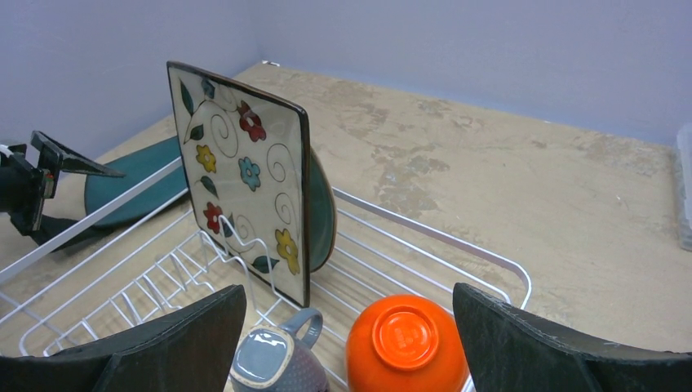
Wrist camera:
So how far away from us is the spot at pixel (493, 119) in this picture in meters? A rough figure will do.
The range from the camera to the spot at pixel (493, 119) is 0.61m.
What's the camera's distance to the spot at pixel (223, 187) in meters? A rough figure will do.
Relative to the camera, the spot at pixel (223, 187) sits at a depth of 0.40m.
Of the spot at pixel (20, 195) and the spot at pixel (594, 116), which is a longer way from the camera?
In this photo, of the spot at pixel (20, 195) and the spot at pixel (594, 116), the more distant one is the spot at pixel (594, 116).
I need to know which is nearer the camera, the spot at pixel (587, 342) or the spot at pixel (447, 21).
Looking at the spot at pixel (587, 342) and the spot at pixel (447, 21), the camera sits closer to the spot at pixel (587, 342).
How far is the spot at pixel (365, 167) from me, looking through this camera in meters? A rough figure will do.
The camera sees the spot at pixel (365, 167) at a depth of 0.56m.
